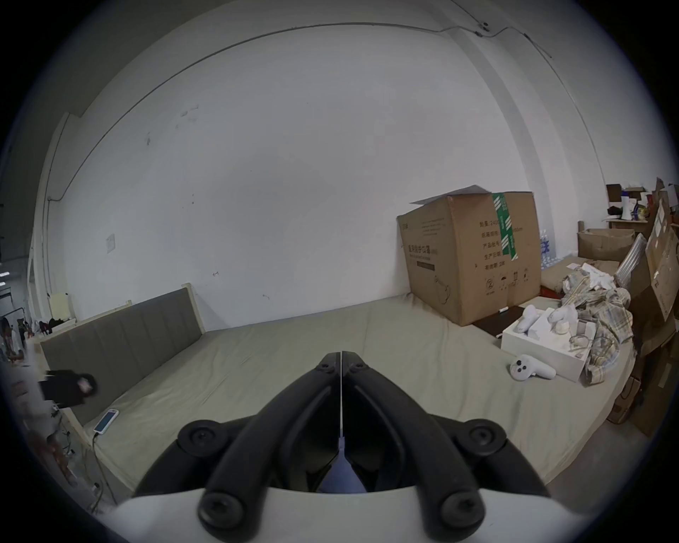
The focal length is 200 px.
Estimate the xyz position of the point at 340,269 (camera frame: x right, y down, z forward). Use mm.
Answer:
(6, -12, 1225)

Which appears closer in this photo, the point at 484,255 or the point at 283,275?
the point at 484,255

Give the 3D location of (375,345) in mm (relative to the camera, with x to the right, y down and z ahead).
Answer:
(131, 270, 692)

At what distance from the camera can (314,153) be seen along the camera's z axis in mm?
1129

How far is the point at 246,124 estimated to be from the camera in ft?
3.541

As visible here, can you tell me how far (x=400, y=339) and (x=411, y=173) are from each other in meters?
1.040

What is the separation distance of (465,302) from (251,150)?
4.855 ft

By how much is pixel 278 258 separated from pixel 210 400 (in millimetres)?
885

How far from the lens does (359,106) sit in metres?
1.088

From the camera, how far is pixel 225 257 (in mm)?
1192

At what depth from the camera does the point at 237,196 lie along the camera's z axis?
3.758ft

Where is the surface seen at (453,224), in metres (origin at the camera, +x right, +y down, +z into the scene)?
(0.399, -0.166, 0.615)

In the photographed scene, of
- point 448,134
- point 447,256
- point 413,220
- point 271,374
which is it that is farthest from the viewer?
point 448,134

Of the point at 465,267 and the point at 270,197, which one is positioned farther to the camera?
the point at 270,197

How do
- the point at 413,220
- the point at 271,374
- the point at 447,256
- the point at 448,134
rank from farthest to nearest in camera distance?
the point at 448,134 > the point at 413,220 > the point at 447,256 > the point at 271,374

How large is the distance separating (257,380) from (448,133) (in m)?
1.860

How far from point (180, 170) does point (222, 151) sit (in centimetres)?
40.4

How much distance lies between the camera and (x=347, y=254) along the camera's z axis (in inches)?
47.85

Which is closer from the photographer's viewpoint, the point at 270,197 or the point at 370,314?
the point at 370,314

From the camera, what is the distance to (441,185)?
117.4 cm

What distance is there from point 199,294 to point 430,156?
1895 millimetres

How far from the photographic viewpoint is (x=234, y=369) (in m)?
0.667

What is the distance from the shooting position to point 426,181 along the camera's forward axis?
117.0 cm
